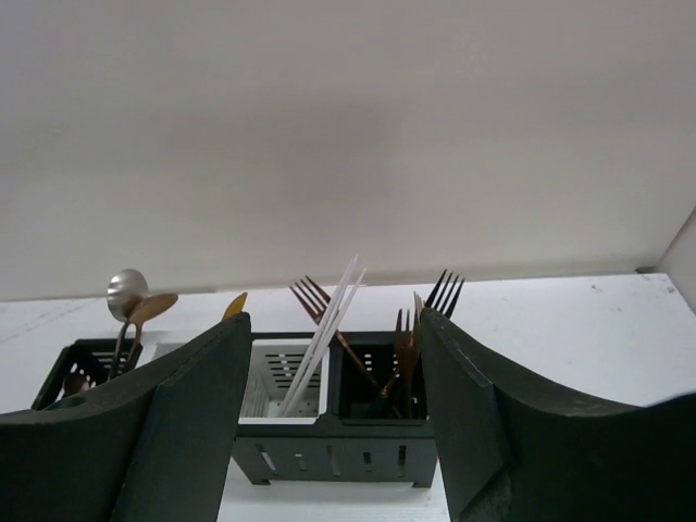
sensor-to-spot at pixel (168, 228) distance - 56 centimeters.
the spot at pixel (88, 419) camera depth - 6 centimeters.
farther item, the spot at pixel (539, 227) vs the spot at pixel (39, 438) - The spot at pixel (539, 227).
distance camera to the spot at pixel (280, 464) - 40 centimeters.
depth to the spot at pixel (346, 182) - 52 centimeters.
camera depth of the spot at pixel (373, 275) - 64 centimeters.
